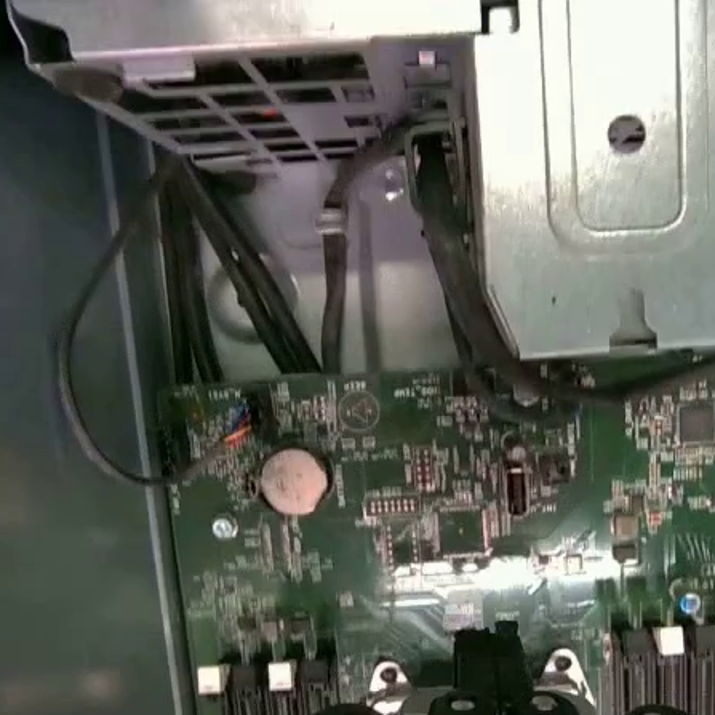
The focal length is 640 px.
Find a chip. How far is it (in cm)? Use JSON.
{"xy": [696, 427], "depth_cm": 19.4}
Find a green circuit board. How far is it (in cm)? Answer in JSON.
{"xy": [571, 528], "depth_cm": 19.7}
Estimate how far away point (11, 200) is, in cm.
13.3
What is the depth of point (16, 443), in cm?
13.1
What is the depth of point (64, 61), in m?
0.104
